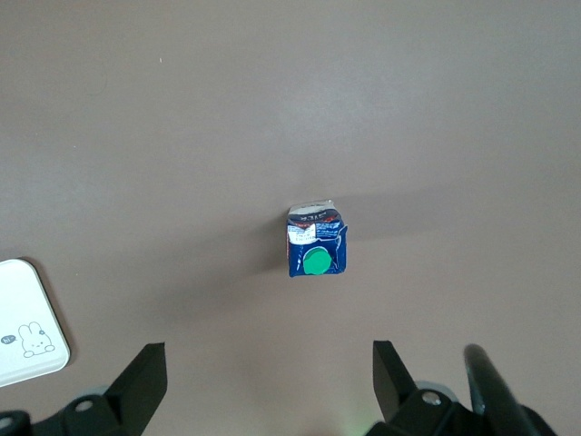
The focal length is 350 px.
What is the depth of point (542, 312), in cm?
63.9
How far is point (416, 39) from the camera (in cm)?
55.8
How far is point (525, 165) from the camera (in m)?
0.593
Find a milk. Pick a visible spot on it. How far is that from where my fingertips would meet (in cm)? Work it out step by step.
Where the fingertips would meet: at (269, 347), depth ≈ 16.4 cm
Milk: at (315, 242), depth ≈ 41.0 cm
Forward = object depth − fingertip depth = 41.0 − 16.4 = 24.6 cm
Right of the fingertips ≈ 3.7 cm
Down from the fingertips ≈ -3.3 cm
Straight-line distance = √(forward² + right² + down²) = √(24.6² + 3.7² + (-3.3)²) = 25.1 cm
